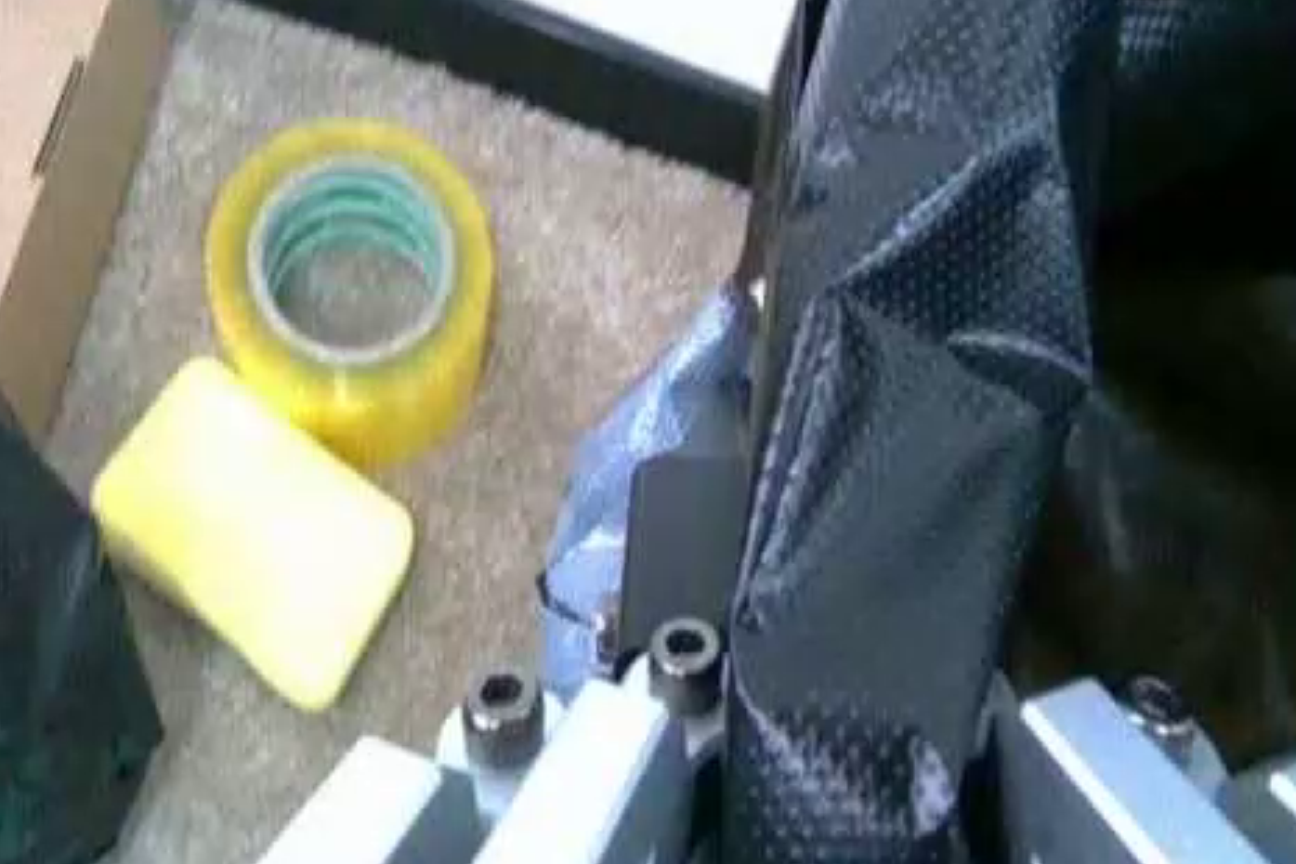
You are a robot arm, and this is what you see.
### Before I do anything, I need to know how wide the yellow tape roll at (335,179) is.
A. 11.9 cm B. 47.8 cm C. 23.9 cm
A. 11.9 cm

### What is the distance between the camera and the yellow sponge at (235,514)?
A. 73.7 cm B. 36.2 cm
B. 36.2 cm

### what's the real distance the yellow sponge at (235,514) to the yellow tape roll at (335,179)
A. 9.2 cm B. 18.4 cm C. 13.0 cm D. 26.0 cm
C. 13.0 cm

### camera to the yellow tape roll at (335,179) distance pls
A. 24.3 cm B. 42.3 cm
B. 42.3 cm

